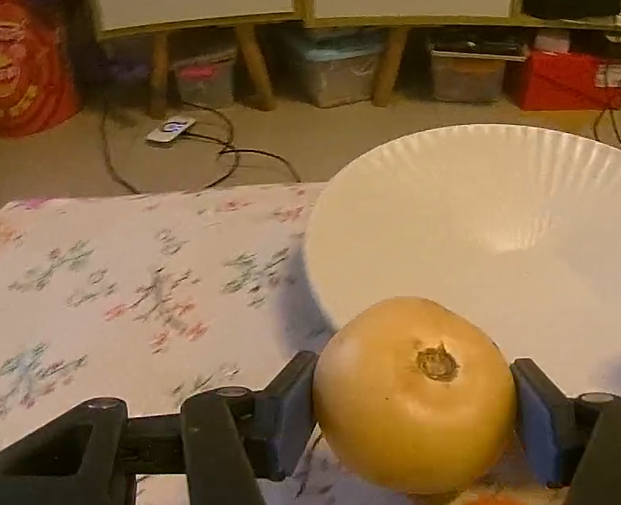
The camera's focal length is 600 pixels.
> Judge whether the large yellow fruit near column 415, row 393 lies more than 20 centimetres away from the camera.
No.
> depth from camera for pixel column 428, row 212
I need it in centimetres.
30.0 centimetres.
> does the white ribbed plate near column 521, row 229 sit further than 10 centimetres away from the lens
Yes.
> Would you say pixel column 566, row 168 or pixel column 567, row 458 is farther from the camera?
Pixel column 566, row 168.
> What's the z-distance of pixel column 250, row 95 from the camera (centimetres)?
115.8 centimetres.
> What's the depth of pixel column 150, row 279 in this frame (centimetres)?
30.2 centimetres.
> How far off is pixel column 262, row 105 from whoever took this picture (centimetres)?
114.4 centimetres.
